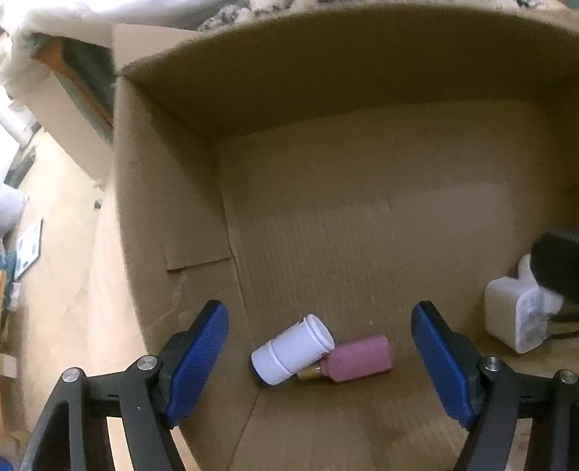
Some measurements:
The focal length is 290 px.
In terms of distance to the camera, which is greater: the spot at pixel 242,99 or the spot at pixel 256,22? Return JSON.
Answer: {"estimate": "spot at pixel 242,99"}
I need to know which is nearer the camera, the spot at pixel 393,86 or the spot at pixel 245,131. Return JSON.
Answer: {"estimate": "spot at pixel 393,86"}
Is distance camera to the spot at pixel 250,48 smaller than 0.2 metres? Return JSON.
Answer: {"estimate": true}
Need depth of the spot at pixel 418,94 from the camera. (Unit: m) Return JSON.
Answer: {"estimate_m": 0.14}
